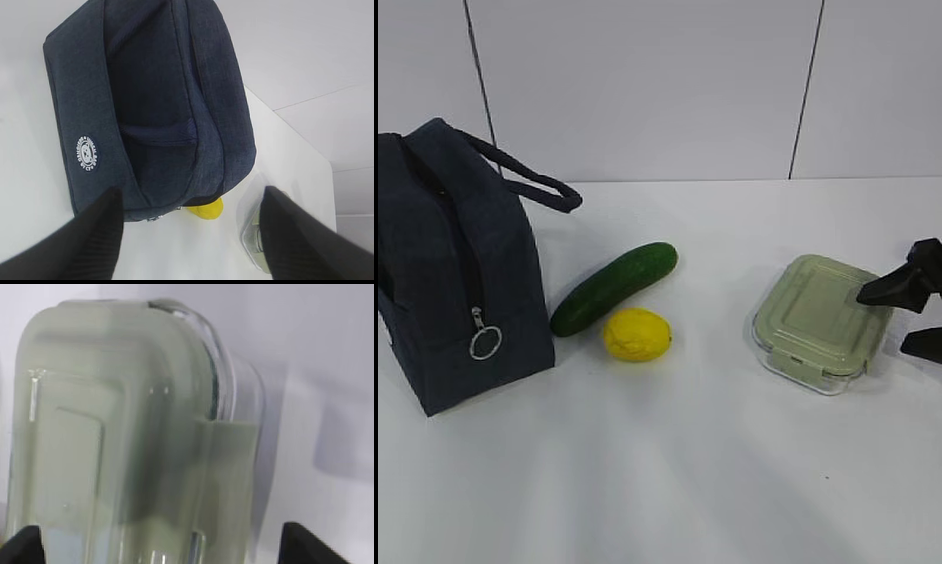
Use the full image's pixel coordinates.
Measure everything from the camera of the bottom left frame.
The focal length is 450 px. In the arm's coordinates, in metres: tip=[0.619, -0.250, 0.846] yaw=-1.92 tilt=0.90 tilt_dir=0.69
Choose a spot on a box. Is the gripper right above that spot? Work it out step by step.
Box: pixel (134, 495)
Where the gripper would land: (175, 550)
Gap right in the picture: about -0.011 m
Gap up in the picture: about 0.015 m
Picture right, in the arm's axes = (cos(yaw), sin(yaw)) = (cos(-1.92), sin(-1.92)) = (-0.342, -0.940)
Picture up, in the arm's axes = (-sin(yaw), cos(yaw)) = (0.940, -0.342)
Move = gap right * picture right + gap up * picture up = -0.011 * (-0.342, -0.940) + 0.015 * (0.940, -0.342) = (0.018, 0.005) m
Goal = tip + move = (0.619, -0.250) + (0.018, 0.005) = (0.637, -0.245) m
Length of the move = sqrt(0.018^2 + 0.005^2) = 0.019 m
Lined up (within 0.02 m)? 0.019 < 0.02, so yes
